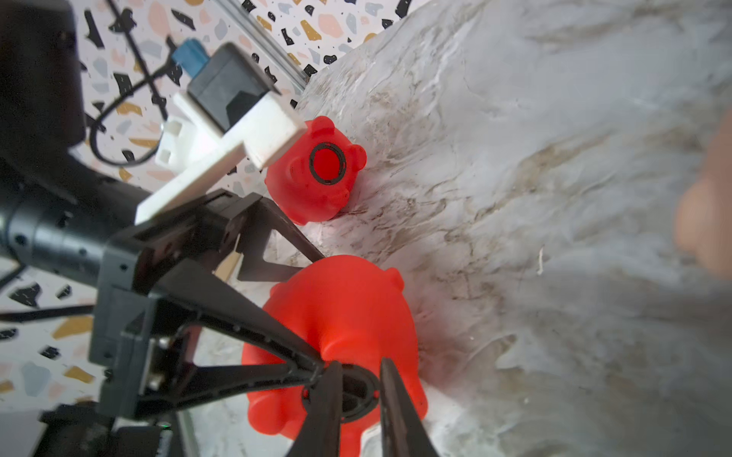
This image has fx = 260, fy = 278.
If the end effector should aim straight at the red piggy bank @ (x=311, y=178), what in-plane move is needed (centimetres)? Answer: left 5.6, then up 0.7
If the hand keeps moving straight where it points, how far until the fingertips are level with the red piggy bank @ (x=311, y=178) (centimetres)? Answer: 20.8
